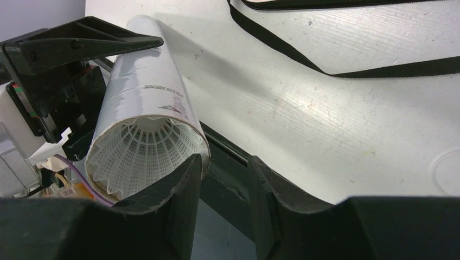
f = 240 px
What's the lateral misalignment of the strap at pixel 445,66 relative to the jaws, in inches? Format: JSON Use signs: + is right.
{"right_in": 9.1}

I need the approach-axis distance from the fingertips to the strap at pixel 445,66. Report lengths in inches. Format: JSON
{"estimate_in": 5.0}

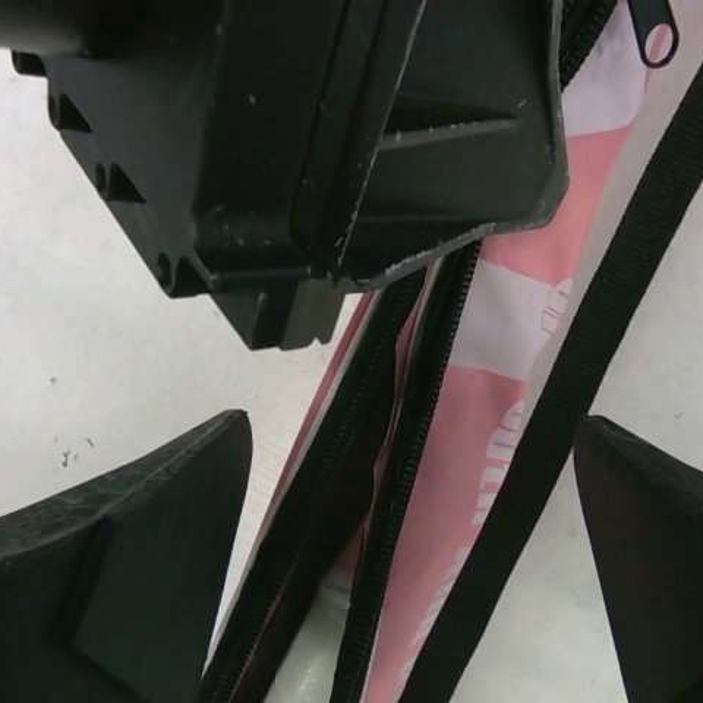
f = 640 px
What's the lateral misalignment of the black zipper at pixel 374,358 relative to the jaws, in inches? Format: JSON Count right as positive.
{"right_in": -0.3}

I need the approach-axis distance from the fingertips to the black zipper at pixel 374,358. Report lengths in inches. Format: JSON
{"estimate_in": 0.2}

